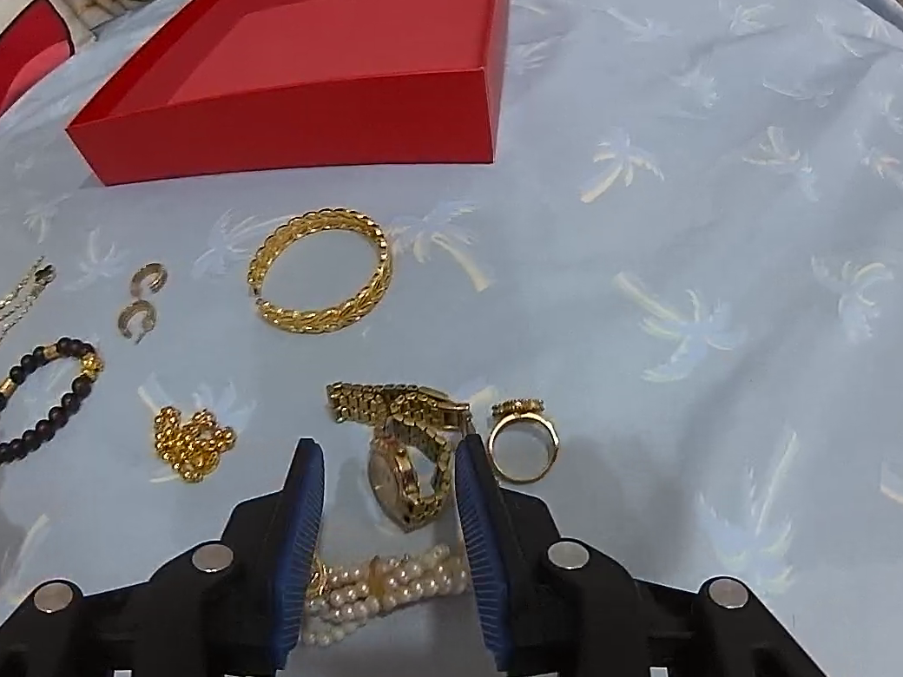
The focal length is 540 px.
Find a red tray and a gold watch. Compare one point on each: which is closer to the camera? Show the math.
Red tray: at (366, 50), depth ≈ 32.4 cm
Gold watch: at (395, 482), depth ≈ 14.2 cm
Depths: 14.2 < 32.4
Closer to the camera: gold watch
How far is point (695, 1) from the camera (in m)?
0.293
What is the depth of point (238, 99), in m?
0.225
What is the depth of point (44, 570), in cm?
14.6
